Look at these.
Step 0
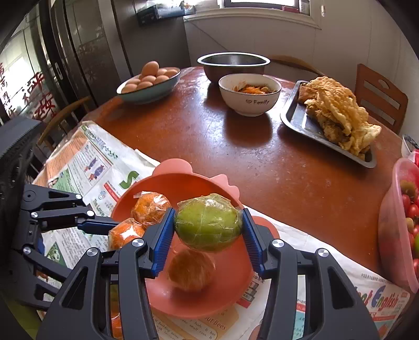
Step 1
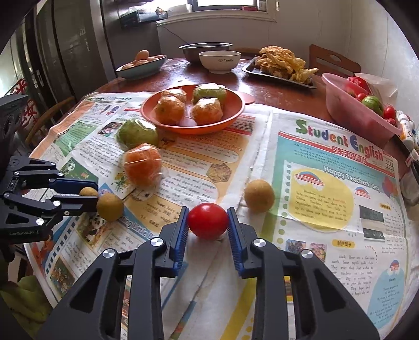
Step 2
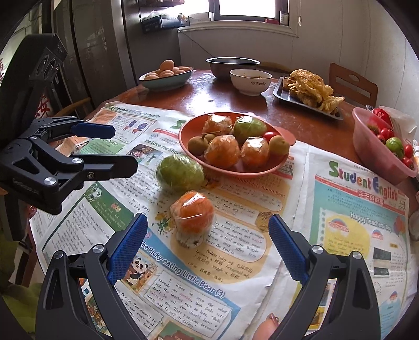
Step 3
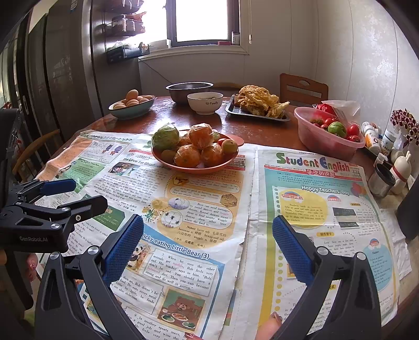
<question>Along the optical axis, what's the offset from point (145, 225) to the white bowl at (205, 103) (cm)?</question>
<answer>25.0 centimetres</answer>
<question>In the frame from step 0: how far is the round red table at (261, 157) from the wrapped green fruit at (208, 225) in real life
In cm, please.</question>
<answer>15.0 centimetres</answer>
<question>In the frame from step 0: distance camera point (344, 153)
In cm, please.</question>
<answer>17.8 centimetres</answer>
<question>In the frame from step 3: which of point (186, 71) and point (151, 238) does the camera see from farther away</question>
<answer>point (186, 71)</answer>
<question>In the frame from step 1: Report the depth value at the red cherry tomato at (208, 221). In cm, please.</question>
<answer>10.3 centimetres</answer>
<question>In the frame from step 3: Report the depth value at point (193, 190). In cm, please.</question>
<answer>23.2 centimetres</answer>
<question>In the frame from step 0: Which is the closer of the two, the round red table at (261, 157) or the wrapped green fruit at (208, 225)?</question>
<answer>the wrapped green fruit</answer>
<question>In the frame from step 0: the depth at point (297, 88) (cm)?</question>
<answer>31.3 centimetres</answer>
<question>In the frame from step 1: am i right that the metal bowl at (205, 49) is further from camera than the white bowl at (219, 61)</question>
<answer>yep</answer>
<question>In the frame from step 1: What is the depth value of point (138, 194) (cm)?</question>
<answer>15.0 centimetres</answer>
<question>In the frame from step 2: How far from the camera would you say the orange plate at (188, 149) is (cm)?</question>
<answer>20.6 centimetres</answer>
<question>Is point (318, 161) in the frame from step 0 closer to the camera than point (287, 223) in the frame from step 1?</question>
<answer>nope</answer>
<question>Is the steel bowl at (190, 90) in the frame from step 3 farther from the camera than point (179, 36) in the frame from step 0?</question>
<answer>nope</answer>
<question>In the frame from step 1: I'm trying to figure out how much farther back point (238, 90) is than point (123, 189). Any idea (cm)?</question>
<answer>14.1 centimetres</answer>
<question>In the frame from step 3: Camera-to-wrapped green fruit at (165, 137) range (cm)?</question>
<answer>25.8 centimetres</answer>
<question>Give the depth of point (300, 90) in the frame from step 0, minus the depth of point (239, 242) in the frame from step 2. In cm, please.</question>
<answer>15.5 centimetres</answer>
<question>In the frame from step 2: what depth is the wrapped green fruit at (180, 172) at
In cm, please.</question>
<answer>16.3 centimetres</answer>
